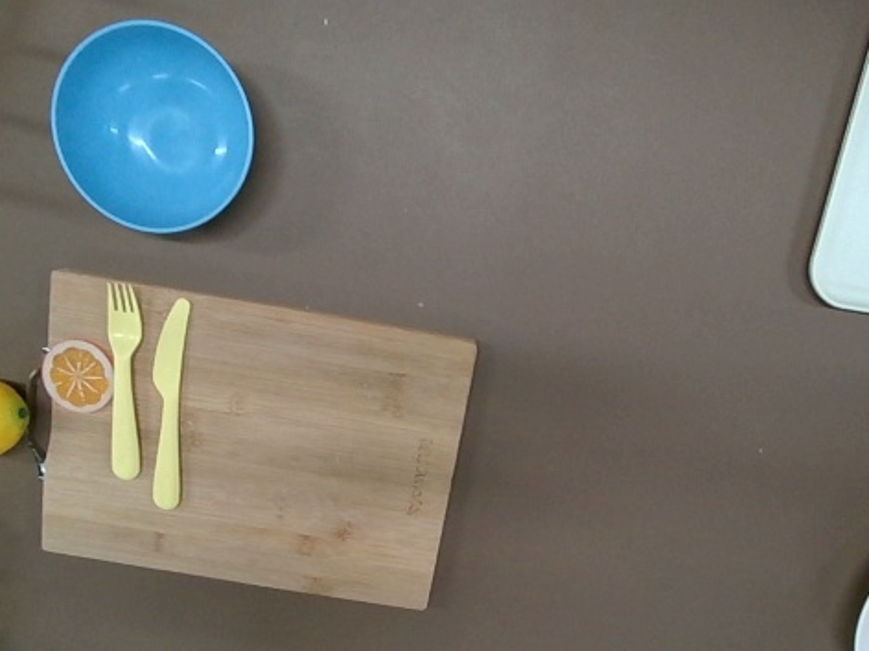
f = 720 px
the orange at <80, 368> broader than 100 mm
A: No
B: Yes
-> A: No
the cutting board at <321, 422> broader than 200 mm
A: Yes
B: No
-> A: Yes
